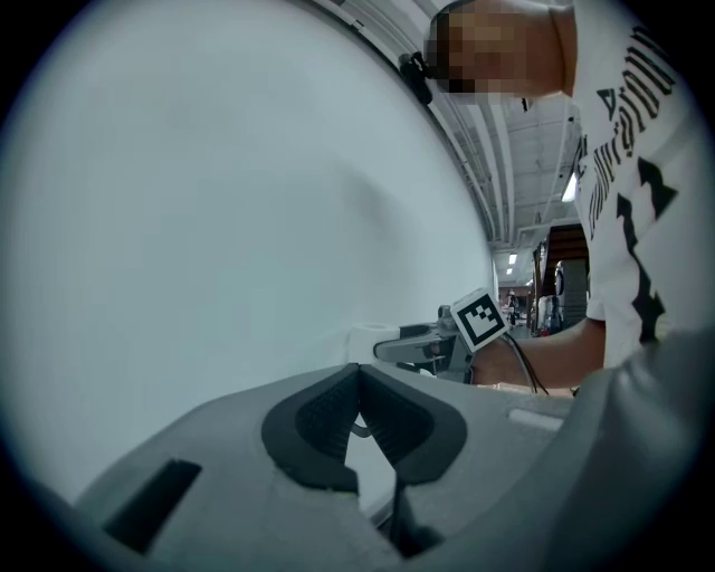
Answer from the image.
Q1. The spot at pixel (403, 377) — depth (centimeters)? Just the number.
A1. 8.7

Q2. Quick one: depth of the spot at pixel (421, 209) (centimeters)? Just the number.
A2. 61.5

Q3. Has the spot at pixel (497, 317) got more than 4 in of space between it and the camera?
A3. Yes

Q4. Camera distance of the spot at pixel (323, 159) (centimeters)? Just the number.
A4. 29.6

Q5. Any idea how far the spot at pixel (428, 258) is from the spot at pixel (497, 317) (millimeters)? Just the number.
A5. 477

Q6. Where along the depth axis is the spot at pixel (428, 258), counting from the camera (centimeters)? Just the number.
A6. 62.9

